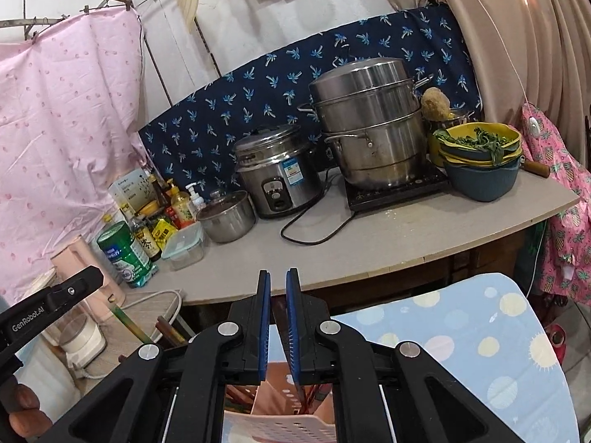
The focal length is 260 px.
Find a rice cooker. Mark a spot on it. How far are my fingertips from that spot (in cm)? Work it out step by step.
Where the fingertips would meet: at (280, 286), depth ≈ 12.9 cm
Rice cooker: at (276, 169), depth ≈ 73.3 cm
Forward = object depth − fingertip depth = 73.3 − 12.9 = 60.4 cm
Right of the fingertips ≈ -0.9 cm
Down from the fingertips ≈ -16.9 cm
Distance = √(forward² + right² + down²) = √(60.4² + (-0.9)² + (-16.9)²) = 62.7 cm
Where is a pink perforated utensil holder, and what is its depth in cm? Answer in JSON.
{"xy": [271, 423], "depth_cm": 19.1}
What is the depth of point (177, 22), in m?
0.871
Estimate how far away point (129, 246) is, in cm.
72.4
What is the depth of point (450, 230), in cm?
45.2
